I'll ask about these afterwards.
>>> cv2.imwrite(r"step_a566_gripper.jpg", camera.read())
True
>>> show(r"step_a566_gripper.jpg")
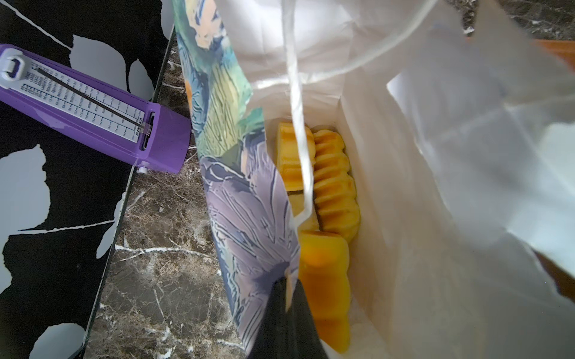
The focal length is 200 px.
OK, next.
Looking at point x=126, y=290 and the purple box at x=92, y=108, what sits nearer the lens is the purple box at x=92, y=108.
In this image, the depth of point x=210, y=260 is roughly 31 cm.
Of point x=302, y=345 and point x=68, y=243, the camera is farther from point x=68, y=243.
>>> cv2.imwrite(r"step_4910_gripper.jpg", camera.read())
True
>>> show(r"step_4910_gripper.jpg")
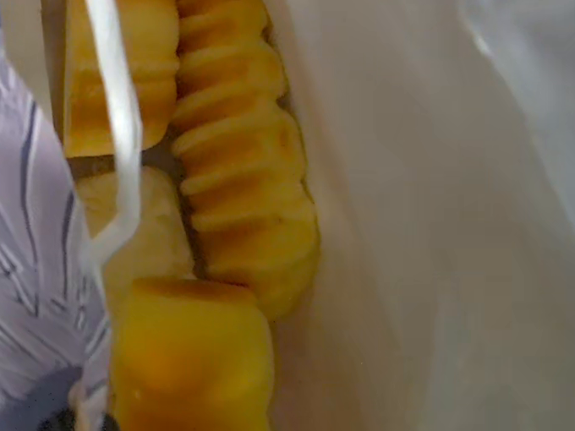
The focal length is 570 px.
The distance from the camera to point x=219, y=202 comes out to 22 cm.
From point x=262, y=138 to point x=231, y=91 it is 2 cm.
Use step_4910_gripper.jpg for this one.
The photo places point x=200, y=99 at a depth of 22 cm.
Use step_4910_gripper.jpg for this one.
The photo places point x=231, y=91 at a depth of 22 cm.
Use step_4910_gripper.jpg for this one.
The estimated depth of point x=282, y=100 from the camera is 23 cm.
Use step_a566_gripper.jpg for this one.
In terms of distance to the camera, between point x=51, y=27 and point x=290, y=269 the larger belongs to point x=51, y=27.
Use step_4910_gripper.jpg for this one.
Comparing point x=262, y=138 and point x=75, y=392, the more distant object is point x=262, y=138.
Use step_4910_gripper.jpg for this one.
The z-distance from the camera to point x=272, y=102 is 23 cm.
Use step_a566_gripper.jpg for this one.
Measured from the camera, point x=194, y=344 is 29 cm away.
